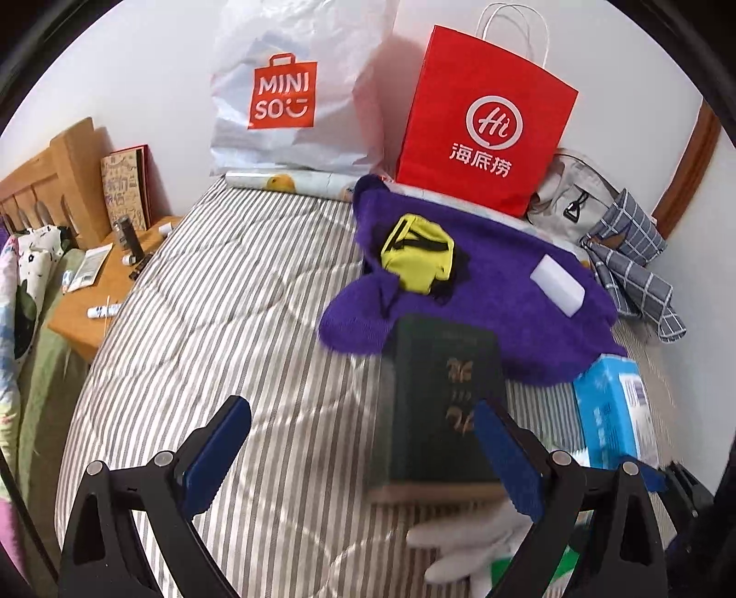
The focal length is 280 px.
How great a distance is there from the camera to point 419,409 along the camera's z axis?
0.488 feet

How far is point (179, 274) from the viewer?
0.822 ft

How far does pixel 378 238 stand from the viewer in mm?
285

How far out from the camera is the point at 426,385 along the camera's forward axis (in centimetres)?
15.8

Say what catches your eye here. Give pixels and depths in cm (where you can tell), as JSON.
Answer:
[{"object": "yellow pouch", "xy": [416, 257], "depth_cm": 26.2}, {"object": "red paper bag", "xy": [483, 133], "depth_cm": 30.8}, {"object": "dark green book", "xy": [437, 395], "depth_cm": 15.5}, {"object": "wooden nightstand", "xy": [106, 285]}, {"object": "purple cloth", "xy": [483, 285], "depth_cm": 30.6}, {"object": "white shopping bag", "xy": [294, 92], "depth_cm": 24.6}]

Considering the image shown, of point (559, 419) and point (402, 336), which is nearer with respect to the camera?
point (402, 336)

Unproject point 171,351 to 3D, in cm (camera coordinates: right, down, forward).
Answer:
(-16.6, 2.7, 20.3)

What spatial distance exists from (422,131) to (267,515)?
45.8 centimetres

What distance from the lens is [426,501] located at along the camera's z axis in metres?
0.12

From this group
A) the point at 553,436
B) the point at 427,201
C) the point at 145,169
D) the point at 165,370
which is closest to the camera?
the point at 165,370

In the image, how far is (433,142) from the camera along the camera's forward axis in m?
0.34

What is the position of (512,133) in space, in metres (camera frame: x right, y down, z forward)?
(0.212, -0.265, 0.296)

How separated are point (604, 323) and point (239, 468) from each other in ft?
1.42

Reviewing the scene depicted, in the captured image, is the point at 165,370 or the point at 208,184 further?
the point at 208,184

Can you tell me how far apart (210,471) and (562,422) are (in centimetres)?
30.1

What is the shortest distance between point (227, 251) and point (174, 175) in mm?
431

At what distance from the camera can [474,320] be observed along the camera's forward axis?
0.27 metres

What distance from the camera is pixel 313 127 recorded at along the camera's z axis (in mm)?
280
